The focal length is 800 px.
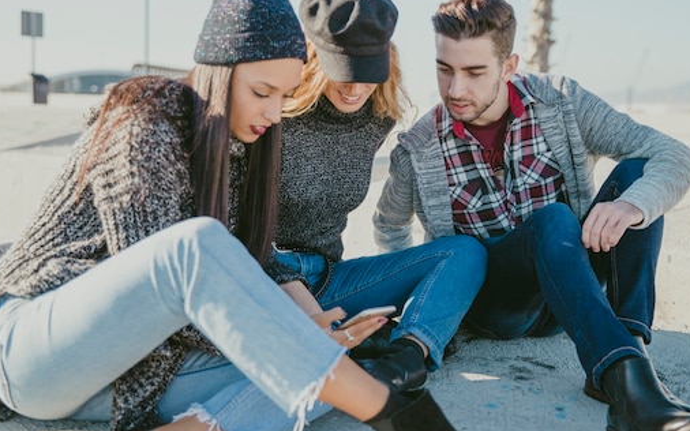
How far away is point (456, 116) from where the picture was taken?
315 cm

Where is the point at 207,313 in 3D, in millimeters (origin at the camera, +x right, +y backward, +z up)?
(-299, -1753, -213)

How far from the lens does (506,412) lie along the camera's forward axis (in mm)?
2592

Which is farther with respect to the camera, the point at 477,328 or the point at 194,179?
the point at 477,328

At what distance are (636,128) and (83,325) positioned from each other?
7.19 ft

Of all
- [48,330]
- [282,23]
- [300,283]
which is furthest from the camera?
[300,283]

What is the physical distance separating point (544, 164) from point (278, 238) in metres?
1.09

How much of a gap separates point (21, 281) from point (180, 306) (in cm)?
53

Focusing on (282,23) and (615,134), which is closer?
(282,23)

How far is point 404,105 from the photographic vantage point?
131 inches

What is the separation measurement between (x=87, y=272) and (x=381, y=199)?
1.75m

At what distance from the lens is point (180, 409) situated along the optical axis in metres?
2.25

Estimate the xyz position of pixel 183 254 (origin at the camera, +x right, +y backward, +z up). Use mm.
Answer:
(-352, -1747, -85)

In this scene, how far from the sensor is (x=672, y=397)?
218 centimetres

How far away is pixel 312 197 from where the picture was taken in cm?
304

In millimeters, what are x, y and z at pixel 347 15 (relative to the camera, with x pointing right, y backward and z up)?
(8, -2810, 703)

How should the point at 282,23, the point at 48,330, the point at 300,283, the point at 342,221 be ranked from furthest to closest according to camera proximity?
the point at 342,221, the point at 300,283, the point at 282,23, the point at 48,330

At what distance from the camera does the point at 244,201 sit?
252 cm

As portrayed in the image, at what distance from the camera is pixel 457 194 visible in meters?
3.19

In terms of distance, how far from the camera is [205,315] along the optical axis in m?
1.76

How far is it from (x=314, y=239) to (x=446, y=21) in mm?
1005

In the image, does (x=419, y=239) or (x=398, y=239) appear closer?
(x=398, y=239)

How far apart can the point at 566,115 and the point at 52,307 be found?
208cm
